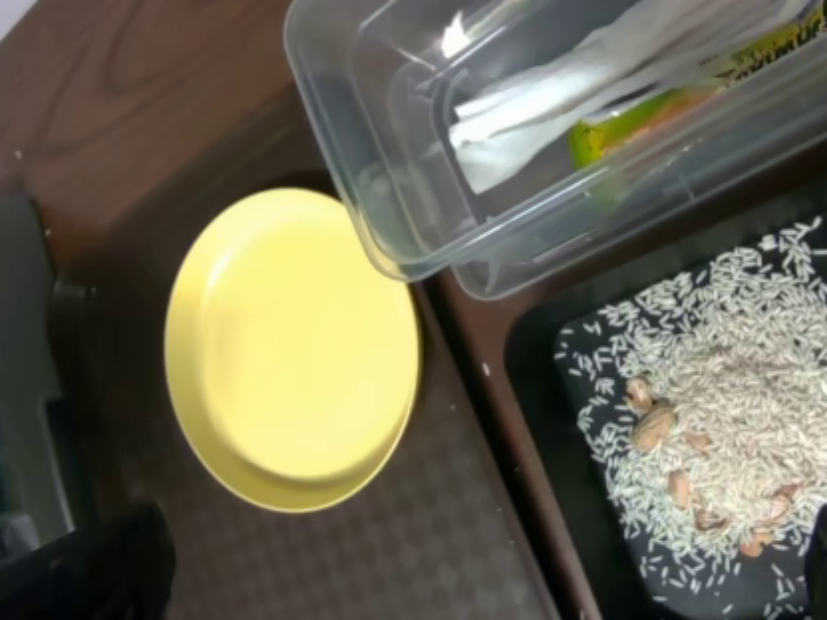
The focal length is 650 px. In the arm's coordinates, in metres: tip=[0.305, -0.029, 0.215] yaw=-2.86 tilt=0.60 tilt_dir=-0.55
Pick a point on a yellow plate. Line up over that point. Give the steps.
Yellow plate: pixel (291, 328)
Spot straight below the gripper: (683, 402)
Offset right in the image ≈ -0.225 m
Offset up in the image ≈ 0.031 m
Image right, in the arm's axes = (cos(yaw), sin(yaw)) = (cos(-2.86), sin(-2.86)) = (-0.961, -0.278)
Image up, in the arm's axes = (-sin(yaw), cos(yaw)) = (0.278, -0.961)
Move = offset right * image right + offset up * image up = -0.225 * (-0.961, -0.278) + 0.031 * (0.278, -0.961) = (0.225, 0.033) m
New position = tip + move = (0.305, -0.029) + (0.225, 0.033) = (0.530, 0.004) m
Distance to move = sqrt(0.225^2 + 0.033^2) = 0.227 m
Lined up before the move (within 0.02 m)? 0.227 >= 0.02, so no
